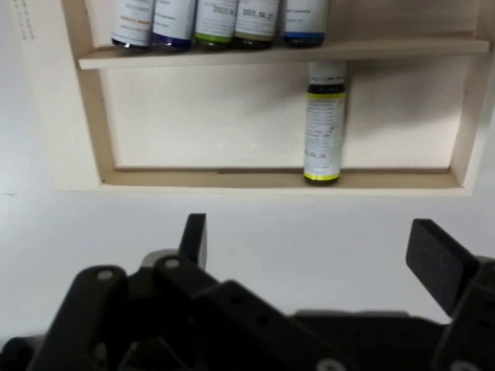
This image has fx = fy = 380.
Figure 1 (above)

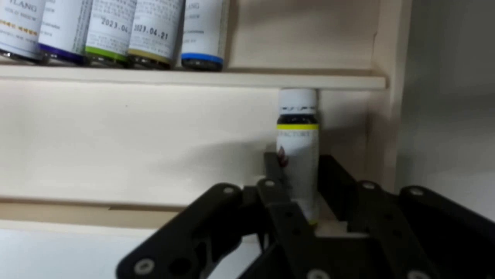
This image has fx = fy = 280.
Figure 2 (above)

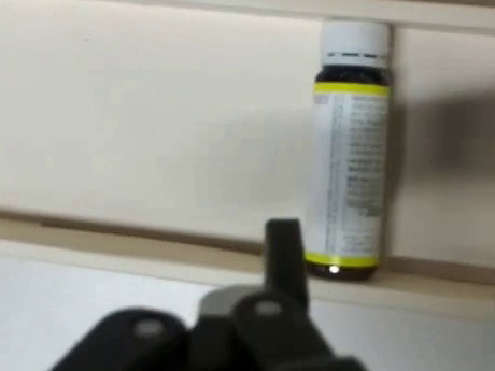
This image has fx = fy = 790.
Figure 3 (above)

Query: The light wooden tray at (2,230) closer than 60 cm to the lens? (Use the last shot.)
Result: Yes
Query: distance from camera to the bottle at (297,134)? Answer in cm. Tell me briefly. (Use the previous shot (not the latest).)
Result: It's about 16 cm away.
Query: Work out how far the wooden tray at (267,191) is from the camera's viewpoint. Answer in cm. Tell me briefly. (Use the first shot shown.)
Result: 26 cm from the camera.
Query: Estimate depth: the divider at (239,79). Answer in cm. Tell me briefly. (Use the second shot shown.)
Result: The depth is 15 cm.
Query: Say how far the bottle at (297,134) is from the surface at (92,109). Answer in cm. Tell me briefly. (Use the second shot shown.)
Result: That's roughly 13 cm.
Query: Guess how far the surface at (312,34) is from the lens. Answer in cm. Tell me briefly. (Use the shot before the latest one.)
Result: About 17 cm.
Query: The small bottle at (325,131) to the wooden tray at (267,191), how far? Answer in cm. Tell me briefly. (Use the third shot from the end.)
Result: Looks like 6 cm.
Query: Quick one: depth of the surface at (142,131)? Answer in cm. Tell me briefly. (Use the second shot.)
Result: Depth: 18 cm.
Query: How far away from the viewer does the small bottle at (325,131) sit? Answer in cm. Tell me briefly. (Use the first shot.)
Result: Roughly 25 cm.
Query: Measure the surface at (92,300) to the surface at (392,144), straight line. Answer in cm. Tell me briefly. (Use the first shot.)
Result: Best guess: 22 cm.
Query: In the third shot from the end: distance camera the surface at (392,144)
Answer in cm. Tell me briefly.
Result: The surface at (392,144) sits about 26 cm away.
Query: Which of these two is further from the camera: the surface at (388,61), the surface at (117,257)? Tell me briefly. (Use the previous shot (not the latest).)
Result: The surface at (117,257) is deeper.
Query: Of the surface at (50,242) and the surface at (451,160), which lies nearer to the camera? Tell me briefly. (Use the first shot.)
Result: Pretty sure it's the surface at (451,160).
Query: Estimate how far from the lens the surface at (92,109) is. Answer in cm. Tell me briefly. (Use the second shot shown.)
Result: 18 cm from the camera.
